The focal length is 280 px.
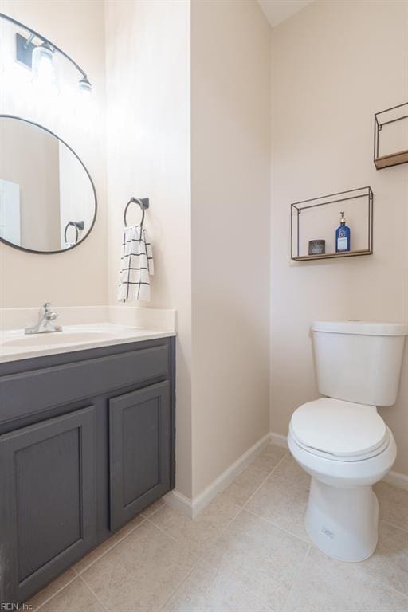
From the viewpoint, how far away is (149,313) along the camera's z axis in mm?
1429

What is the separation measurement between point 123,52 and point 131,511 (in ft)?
7.41

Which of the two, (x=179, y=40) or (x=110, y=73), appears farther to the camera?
(x=110, y=73)

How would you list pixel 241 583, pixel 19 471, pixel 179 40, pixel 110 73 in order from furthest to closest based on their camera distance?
pixel 110 73, pixel 179 40, pixel 241 583, pixel 19 471

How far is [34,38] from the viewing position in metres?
1.35

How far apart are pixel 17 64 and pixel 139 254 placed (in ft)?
3.38

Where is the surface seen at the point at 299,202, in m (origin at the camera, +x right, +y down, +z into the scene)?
(0.59, -0.65, 1.78)

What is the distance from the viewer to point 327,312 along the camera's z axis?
1695 mm

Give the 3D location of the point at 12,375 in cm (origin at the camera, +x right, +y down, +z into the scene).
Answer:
(-54, 20, 80)

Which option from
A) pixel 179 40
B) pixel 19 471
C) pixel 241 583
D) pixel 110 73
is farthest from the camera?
pixel 110 73

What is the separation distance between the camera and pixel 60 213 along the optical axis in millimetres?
1484

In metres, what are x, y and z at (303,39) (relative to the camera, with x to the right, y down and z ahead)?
(0.61, -1.65, 1.76)

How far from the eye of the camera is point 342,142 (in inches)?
63.9

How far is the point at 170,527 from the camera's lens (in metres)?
1.24

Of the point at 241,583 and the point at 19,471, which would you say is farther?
the point at 241,583

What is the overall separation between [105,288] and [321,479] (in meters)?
1.44

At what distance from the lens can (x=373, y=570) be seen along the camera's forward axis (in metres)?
1.05

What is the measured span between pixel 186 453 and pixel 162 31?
1.97 metres

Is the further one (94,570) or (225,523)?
(225,523)

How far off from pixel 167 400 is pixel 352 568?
931 millimetres

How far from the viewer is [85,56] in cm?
158

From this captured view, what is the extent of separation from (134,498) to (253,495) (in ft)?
2.07

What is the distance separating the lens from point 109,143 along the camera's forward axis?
1.68 meters
